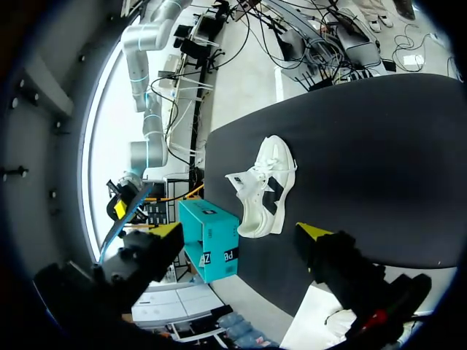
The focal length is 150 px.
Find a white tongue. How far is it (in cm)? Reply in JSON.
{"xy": [245, 182], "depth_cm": 34.7}
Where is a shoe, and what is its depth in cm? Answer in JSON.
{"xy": [263, 186], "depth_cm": 37.2}
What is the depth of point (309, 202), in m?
0.347
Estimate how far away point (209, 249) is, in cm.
51.8
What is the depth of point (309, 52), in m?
0.747
